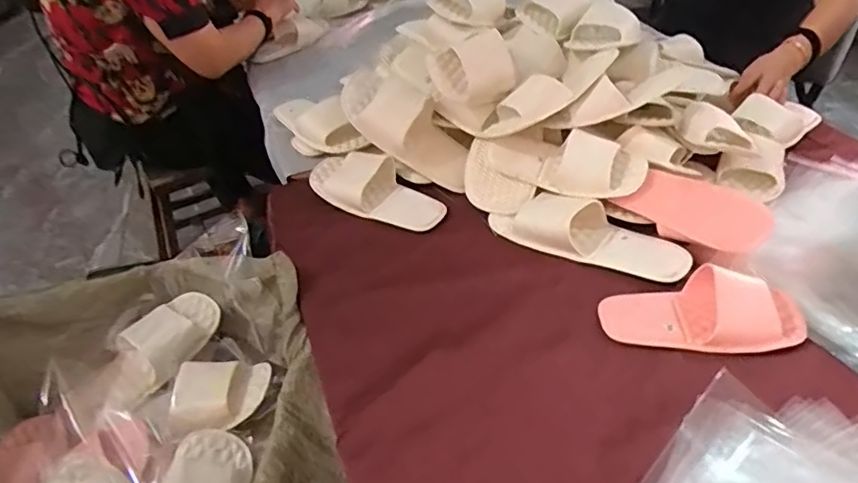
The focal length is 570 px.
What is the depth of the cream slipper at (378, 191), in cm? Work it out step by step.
Edges: (314, 166), (447, 210)
Actual size parallel to the image plane: about 21.9 cm
Size in the image = sqrt((447 - 314)^2 + (210 - 166)^2) = 140 px
Distance from the camera = focal length * actual size / size in the image = 570 * 21.9 / 140 = 89.2 cm
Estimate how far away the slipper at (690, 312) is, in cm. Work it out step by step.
Edges: (596, 310), (806, 323)
Actual size parallel to the image plane: about 24.9 cm
Size in the image = sqrt((806 - 596)^2 + (323 - 310)^2) = 210 px
Distance from the camera = focal length * actual size / size in the image = 570 * 24.9 / 210 = 67.6 cm
